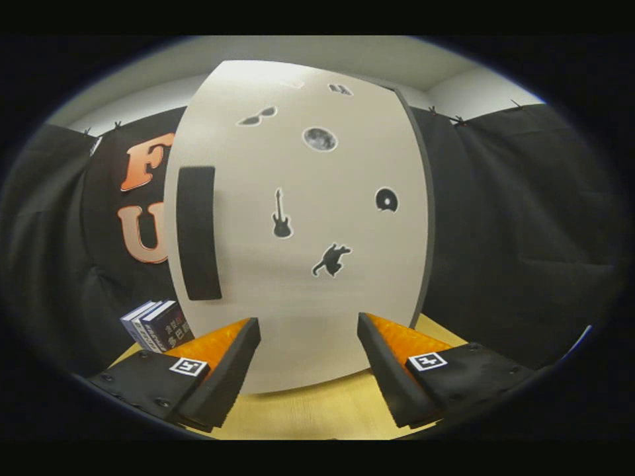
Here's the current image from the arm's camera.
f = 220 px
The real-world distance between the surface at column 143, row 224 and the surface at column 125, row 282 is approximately 14 inches.
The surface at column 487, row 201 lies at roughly 34 inches from the camera.
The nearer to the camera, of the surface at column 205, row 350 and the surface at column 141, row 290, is the surface at column 205, row 350.
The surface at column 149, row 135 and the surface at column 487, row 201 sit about 69 inches from each other.
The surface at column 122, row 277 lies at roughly 27 inches from the camera.
